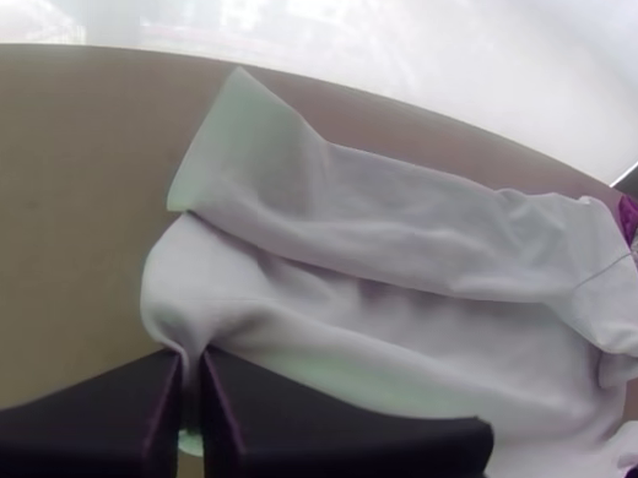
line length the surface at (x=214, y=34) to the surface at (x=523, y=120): 26.4 inches.
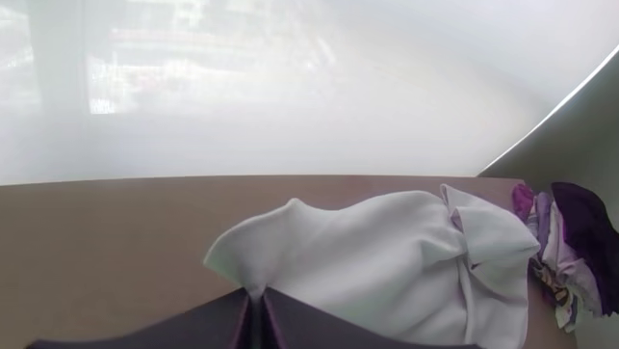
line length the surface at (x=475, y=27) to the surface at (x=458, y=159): 21.4 inches.
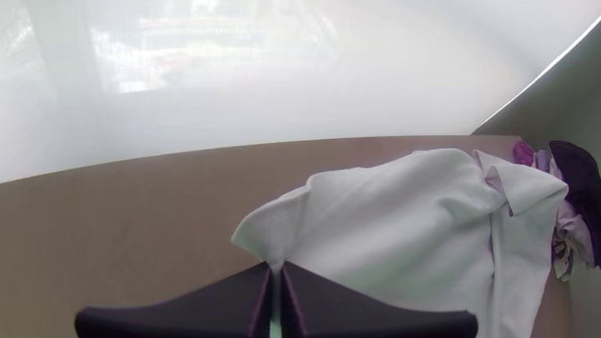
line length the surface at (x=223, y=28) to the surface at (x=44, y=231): 14.5 inches.
